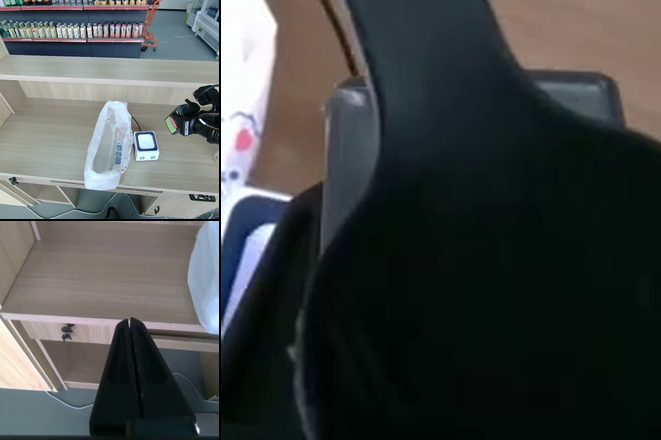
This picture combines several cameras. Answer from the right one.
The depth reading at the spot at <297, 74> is 44.8 cm.
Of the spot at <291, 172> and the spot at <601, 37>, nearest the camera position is the spot at <291, 172>.
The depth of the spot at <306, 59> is 45.4 cm.
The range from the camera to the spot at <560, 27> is 48.6 cm.
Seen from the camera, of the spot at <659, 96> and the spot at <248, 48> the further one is the spot at <659, 96>.
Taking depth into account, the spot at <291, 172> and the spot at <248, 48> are 8.2 cm apart.
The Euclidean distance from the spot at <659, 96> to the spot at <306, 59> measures 22.7 cm.
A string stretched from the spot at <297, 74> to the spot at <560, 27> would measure 17.8 cm.
